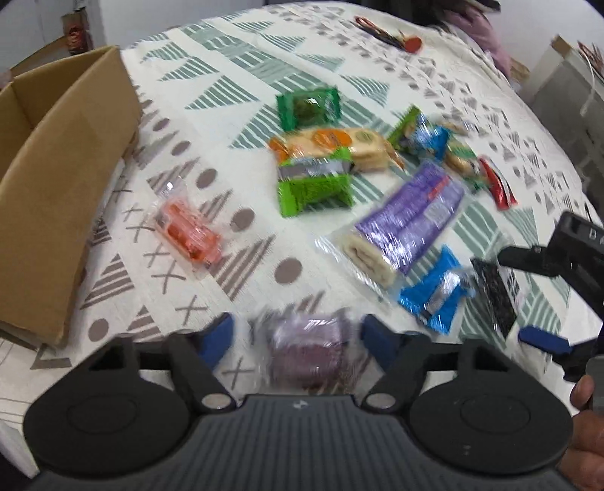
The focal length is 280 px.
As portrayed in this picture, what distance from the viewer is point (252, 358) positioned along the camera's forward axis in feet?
0.471

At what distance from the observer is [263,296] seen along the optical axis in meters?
0.160

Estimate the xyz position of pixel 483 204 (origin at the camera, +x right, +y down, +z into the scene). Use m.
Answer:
(0.181, -0.046, 0.231)

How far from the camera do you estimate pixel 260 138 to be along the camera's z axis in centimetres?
23.1

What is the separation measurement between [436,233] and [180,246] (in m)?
0.168

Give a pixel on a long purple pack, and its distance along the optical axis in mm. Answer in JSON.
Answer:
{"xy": [408, 219], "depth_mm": 177}

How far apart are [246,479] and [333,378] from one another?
0.108 m

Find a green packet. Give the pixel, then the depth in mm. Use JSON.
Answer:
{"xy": [313, 181], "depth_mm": 180}

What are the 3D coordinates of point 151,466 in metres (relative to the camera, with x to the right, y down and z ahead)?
(-0.028, 0.040, 0.036)

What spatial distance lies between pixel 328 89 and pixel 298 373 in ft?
0.797

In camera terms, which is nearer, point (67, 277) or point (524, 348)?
point (67, 277)

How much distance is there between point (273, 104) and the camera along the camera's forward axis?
0.851 ft

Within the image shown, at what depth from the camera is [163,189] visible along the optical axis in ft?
0.626

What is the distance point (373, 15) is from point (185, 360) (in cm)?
71.0

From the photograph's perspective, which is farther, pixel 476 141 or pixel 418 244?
pixel 476 141

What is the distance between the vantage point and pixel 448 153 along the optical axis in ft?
0.745

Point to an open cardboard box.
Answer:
(57, 189)

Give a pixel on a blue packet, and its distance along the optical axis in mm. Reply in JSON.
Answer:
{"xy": [434, 295], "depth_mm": 159}

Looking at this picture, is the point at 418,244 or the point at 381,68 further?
the point at 381,68

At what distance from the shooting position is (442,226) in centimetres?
18.1

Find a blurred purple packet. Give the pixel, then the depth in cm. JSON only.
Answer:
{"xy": [308, 351], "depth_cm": 13.1}

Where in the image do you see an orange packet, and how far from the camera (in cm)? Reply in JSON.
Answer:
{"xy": [189, 230], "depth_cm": 16.1}

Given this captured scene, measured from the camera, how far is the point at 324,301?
0.163m
